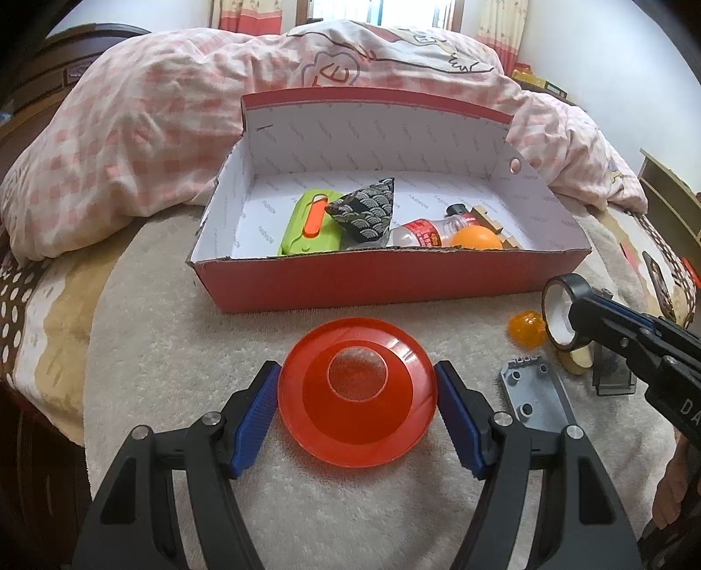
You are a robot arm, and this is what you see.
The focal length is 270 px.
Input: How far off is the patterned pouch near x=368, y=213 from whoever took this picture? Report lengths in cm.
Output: The camera's distance to the patterned pouch near x=368, y=213 comes out to 17.1 cm.
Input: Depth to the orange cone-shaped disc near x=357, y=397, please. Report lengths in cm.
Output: From where the picture was taken, the orange cone-shaped disc near x=357, y=397 is about 9.4 cm away.
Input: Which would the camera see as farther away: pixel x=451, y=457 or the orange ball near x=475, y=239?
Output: Of pixel x=451, y=457 and the orange ball near x=475, y=239, the one farther from the camera is the orange ball near x=475, y=239.
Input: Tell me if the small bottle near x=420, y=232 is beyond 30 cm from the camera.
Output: No
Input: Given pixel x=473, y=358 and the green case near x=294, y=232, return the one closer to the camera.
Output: Of pixel x=473, y=358 and the green case near x=294, y=232, nearest the camera position is pixel x=473, y=358.
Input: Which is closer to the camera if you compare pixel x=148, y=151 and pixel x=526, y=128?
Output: For pixel x=148, y=151 versus pixel x=526, y=128, closer to the camera is pixel x=148, y=151.
